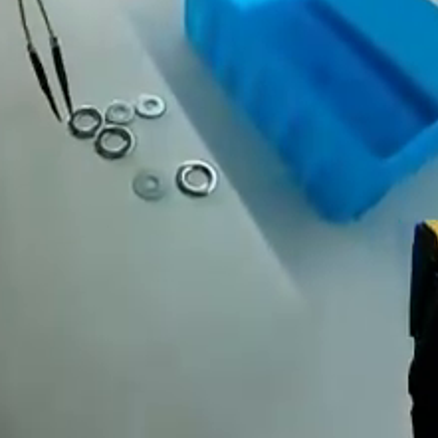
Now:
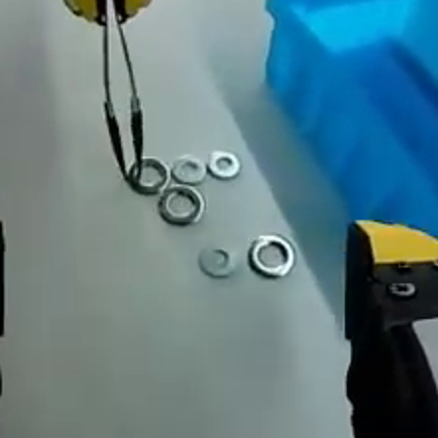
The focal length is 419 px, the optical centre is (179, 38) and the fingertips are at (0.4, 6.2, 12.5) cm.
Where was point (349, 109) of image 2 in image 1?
[260, 50]
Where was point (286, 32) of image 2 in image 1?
out of view
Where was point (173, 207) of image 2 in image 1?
[107, 143]
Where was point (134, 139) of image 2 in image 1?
[58, 75]
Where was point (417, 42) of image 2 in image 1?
out of view
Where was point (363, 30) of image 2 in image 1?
out of view
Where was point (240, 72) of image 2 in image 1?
[161, 27]
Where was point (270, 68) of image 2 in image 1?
[188, 22]
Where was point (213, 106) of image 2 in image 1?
[137, 57]
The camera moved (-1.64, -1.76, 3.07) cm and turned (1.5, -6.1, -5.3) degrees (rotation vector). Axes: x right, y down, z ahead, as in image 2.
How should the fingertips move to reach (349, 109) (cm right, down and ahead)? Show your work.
Match in image 1: (260, 50)
Lens distortion: too large to triangulate
Depth ≈ 15.7 cm
Right of the camera ≈ 6.8 cm
Down from the camera ≈ 2.9 cm
Offset = (right, down, depth) - fingertips = (6.8, 2.9, 15.7) - (0.4, 6.2, 12.5) = (6.4, -3.3, 3.2) cm
Between the fingers? no
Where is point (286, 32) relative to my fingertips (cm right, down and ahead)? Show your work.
Match in image 1: out of view, so can't triangulate
Depth ≈ 19.5 cm
Right of the camera = (x - centre x) × depth / focal length = (286 - 179) × 19.5 / 419 = 5.0 cm
Down from the camera = (y - centre y) × depth / focal length = (32 - 38) × 19.5 / 419 = -0.3 cm
Offset = (right, down, depth) - fingertips = (5.0, -0.3, 19.5) - (0.4, 6.2, 12.5) = (4.6, -6.5, 7.0) cm
Between the fingers? no
